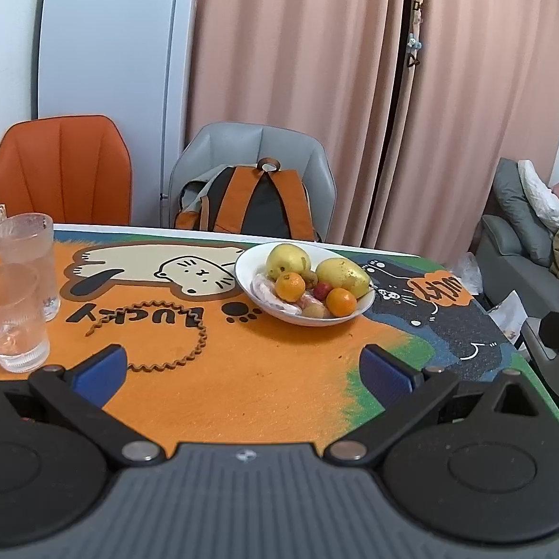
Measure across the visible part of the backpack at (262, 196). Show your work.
Actual size ≈ 34.3 cm
Endpoints: (183, 189), (307, 201)
Size in the image = √((307 - 183)² + (201 - 189)²) = 125 px
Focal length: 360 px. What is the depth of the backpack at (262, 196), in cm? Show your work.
Distance = focal length · actual size / size in the image = 360 · 34.3 / 125 = 98.8 cm
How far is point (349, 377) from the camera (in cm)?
39.3
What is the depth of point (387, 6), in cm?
127.5
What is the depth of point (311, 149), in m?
1.001
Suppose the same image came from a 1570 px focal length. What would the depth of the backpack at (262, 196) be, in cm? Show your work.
Distance = focal length · actual size / size in the image = 1570 · 34.3 / 125 = 430.8 cm
